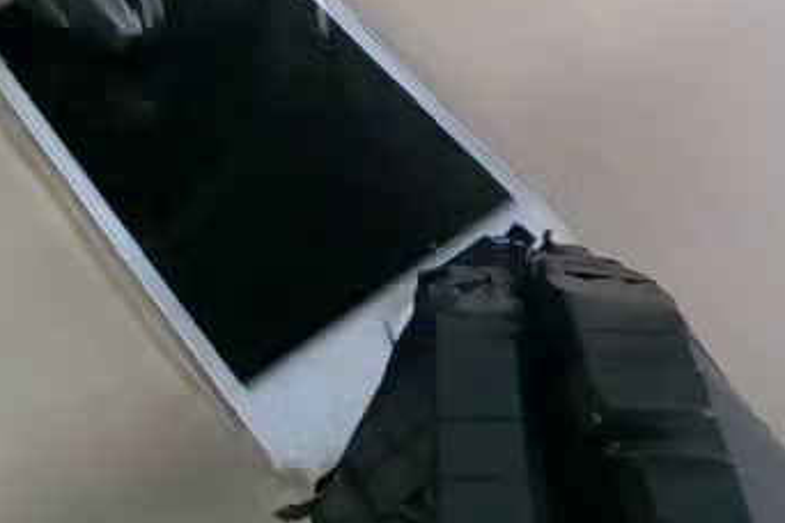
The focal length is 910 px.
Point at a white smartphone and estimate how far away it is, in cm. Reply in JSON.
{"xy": [265, 177], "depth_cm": 13.8}
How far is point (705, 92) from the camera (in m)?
0.154
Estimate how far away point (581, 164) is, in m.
0.146
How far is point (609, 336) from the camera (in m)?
0.071
